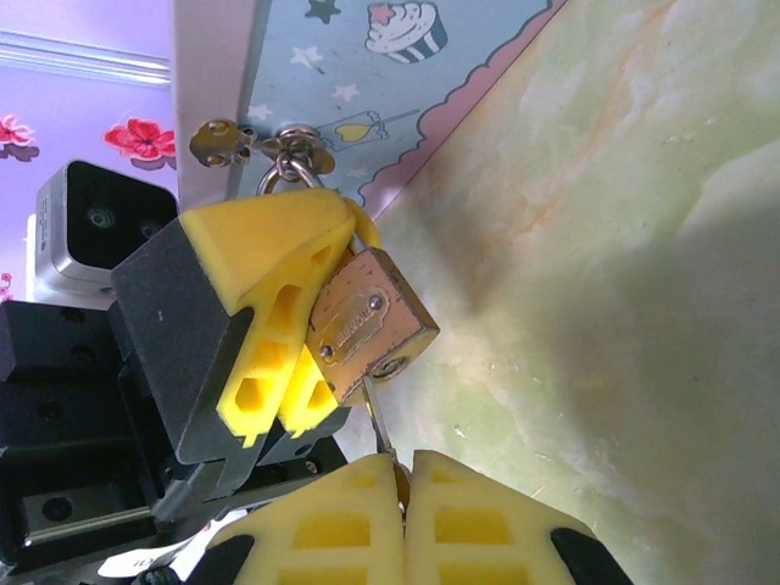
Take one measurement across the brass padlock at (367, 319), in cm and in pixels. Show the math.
Physical size ≈ 2.9 cm
Opposite edges: (315, 356), (412, 289)
Size in pixels = √((412 − 315)² + (356 − 289)²) = 118 px
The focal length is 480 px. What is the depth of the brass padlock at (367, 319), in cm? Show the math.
Depth = focal length × physical size / size in pixels = 480 × 2.9 / 118 = 11.8 cm
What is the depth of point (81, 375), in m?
0.126
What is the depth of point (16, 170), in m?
0.685
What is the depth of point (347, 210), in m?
0.118
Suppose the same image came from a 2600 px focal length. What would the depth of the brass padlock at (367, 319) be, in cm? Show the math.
Depth = focal length × physical size / size in pixels = 2600 × 2.9 / 118 = 63.9 cm
